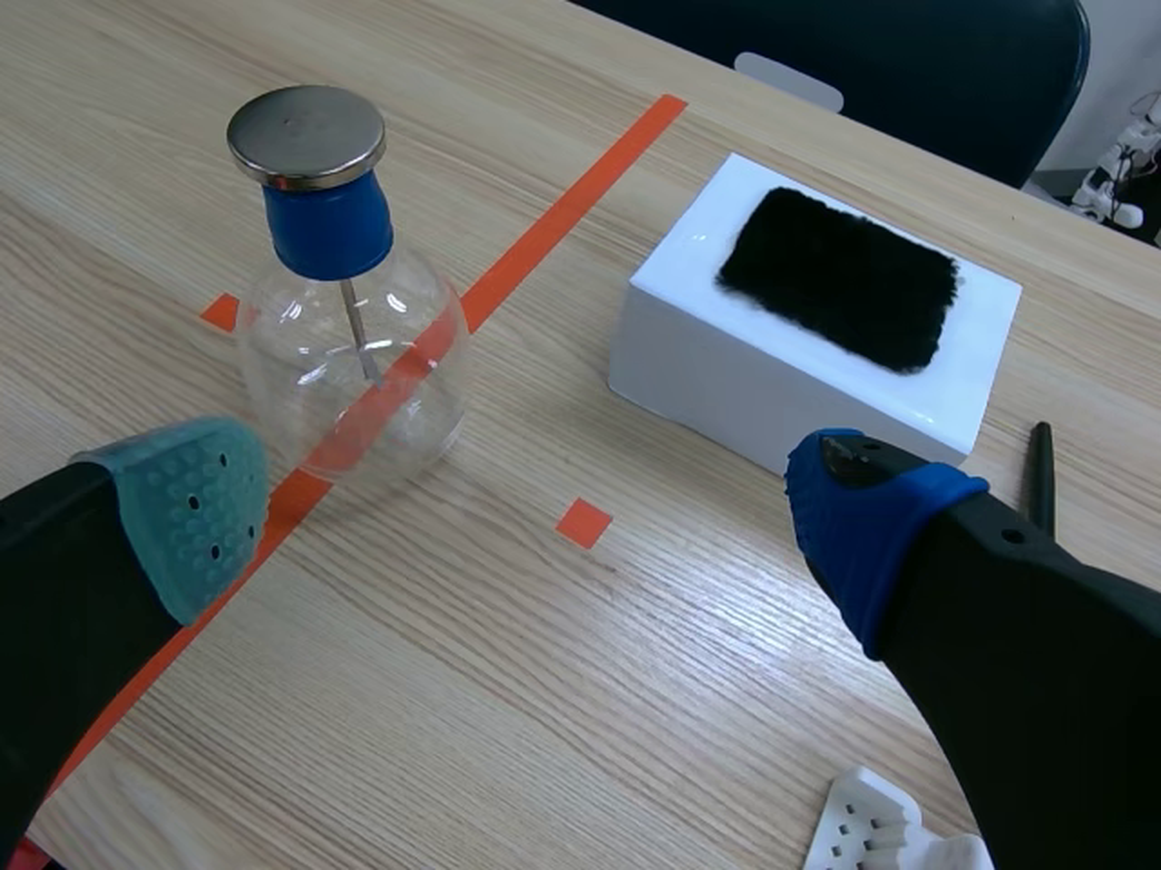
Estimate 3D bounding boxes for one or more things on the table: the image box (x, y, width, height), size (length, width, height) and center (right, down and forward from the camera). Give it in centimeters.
clear glass bottle: [227, 85, 241, 399]; [7.5, 7.2, 15.5]; [-8.9, -3.8, 27.4] cm
white box: [610, 154, 411, 321]; [15.2, 11.1, 8.2]; [10.9, -4.5, 34.4] cm

